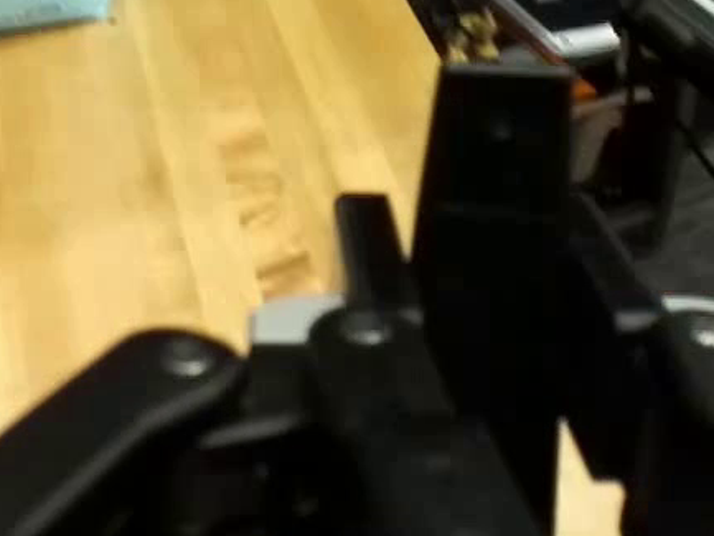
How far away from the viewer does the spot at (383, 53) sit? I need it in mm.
666 millimetres

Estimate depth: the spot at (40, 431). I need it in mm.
107 millimetres

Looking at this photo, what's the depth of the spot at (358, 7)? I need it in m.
0.699 metres

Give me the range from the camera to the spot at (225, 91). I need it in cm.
64.4 centimetres

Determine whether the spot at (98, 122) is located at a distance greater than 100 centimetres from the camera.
No

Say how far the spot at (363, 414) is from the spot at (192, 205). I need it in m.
0.482 metres

